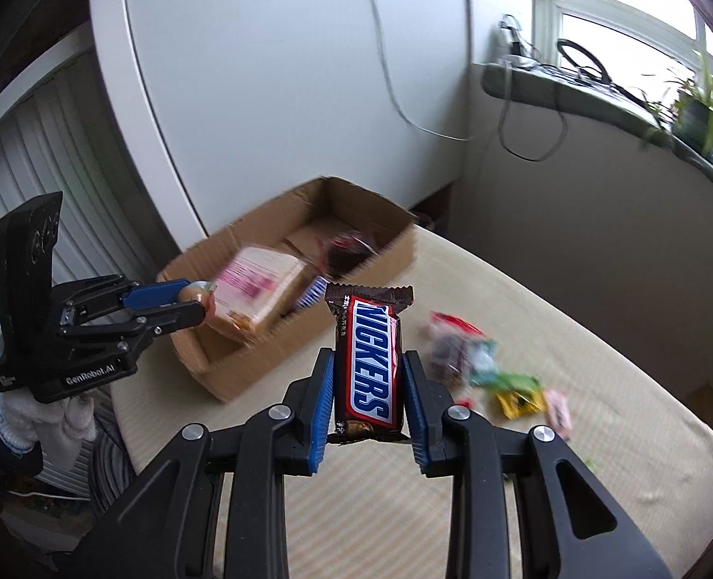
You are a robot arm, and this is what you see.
Say which is nearer to the lens: pixel (584, 266) or pixel (464, 425).
Looks like pixel (464, 425).
Which would the camera see as farther away: pixel (456, 451) or pixel (588, 396)?
Pixel (588, 396) lies farther out.
Identify whichever of pixel (333, 159) and pixel (150, 398) lies farther from the camera.
Pixel (333, 159) is more distant.
Depth reading at pixel (595, 304) in inches? Round it.
It's roughly 21 inches from the lens.
What distance is there between pixel (588, 396) and pixel (584, 266) in inches? Round it.
It comes to 19 inches.
